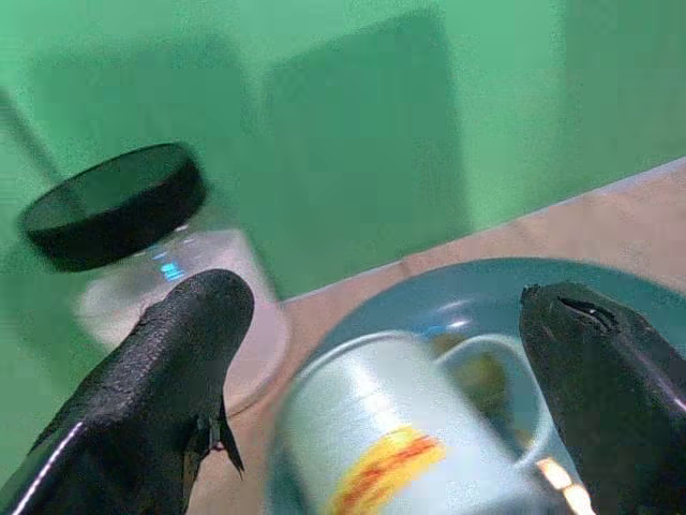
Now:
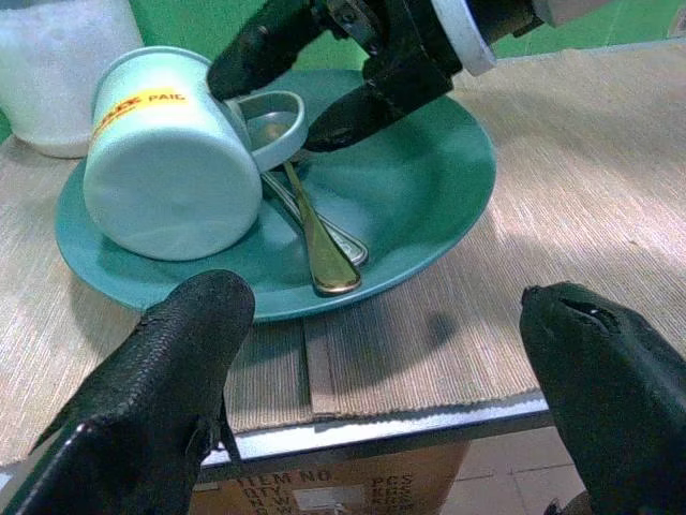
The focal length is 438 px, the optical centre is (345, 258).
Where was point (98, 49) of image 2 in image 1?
hidden
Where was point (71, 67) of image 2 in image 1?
hidden
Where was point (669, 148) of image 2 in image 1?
out of view
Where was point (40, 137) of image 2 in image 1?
hidden
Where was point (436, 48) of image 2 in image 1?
out of view
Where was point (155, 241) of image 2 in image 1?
out of view
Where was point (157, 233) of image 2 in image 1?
out of view
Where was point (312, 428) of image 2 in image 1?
out of view
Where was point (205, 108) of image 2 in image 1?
[485, 456]
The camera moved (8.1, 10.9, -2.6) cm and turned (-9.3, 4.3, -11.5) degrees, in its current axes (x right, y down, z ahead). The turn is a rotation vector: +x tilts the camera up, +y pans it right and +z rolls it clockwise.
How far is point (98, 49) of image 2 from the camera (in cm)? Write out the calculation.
Same point in image 1: hidden, so can't triangulate
Depth by eye ≈ 27.6 cm
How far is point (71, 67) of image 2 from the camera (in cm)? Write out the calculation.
Same point in image 1: hidden, so can't triangulate
Depth by eye ≈ 26.8 cm
